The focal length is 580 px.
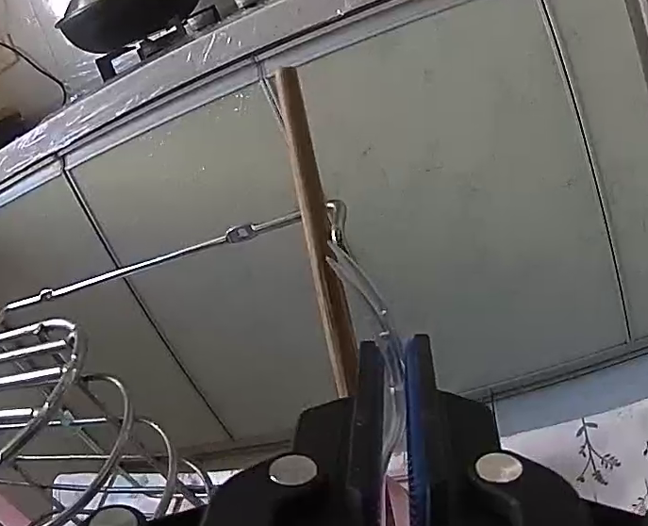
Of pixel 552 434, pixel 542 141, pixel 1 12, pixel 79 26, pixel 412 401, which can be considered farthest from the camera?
pixel 1 12

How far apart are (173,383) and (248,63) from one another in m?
0.65

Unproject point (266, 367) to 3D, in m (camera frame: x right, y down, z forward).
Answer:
(-0.106, 0.190, 1.047)

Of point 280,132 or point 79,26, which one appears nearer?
point 280,132

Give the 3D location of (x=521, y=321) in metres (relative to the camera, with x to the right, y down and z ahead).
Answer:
(0.323, 0.101, 0.920)

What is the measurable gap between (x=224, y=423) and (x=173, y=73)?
2.291ft

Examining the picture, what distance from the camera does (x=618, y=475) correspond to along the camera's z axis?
10.83 inches

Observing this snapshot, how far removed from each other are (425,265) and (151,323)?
0.51 m

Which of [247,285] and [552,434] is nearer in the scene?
[552,434]

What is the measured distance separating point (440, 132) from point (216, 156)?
0.33m

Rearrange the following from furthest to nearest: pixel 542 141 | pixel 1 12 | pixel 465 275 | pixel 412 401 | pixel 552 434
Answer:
pixel 1 12, pixel 465 275, pixel 542 141, pixel 552 434, pixel 412 401

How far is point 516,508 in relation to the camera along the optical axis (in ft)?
0.23

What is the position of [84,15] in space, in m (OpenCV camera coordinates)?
(-0.475, -0.459, 0.979)

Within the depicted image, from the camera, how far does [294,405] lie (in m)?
1.09

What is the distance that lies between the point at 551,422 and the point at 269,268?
0.55 m

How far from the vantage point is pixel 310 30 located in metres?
0.74

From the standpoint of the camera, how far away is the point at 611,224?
805mm

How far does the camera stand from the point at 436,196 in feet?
2.72

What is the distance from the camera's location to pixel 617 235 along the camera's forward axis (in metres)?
0.81

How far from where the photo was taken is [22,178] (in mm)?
935

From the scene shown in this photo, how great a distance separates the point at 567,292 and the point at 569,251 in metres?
0.08

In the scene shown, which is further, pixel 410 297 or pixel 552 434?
pixel 410 297

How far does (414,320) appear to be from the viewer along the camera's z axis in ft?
3.10
